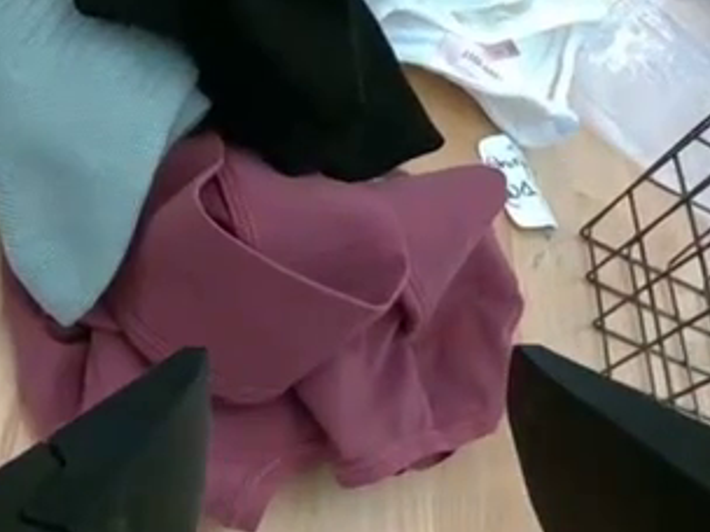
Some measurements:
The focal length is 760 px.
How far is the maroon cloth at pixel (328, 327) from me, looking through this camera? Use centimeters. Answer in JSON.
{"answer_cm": 20}

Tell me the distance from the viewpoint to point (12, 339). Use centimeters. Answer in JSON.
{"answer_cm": 21}

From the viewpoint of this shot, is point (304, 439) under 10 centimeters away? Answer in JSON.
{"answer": false}

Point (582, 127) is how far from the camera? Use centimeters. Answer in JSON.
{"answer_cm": 44}

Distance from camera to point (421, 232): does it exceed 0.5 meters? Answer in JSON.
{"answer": false}

